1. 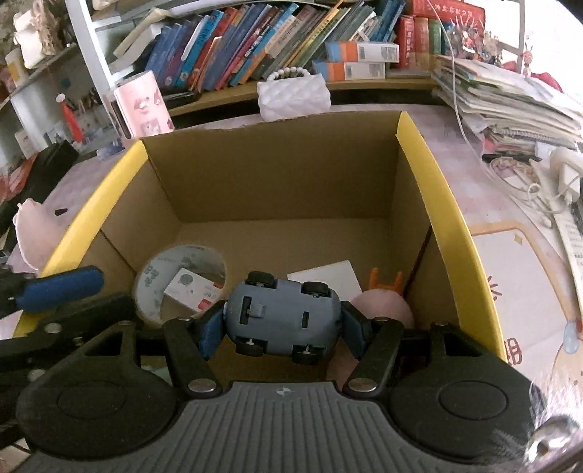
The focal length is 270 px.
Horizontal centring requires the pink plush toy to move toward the left.
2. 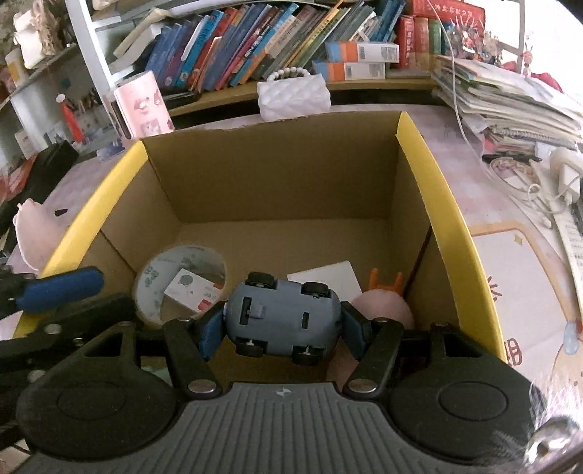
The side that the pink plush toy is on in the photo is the right.
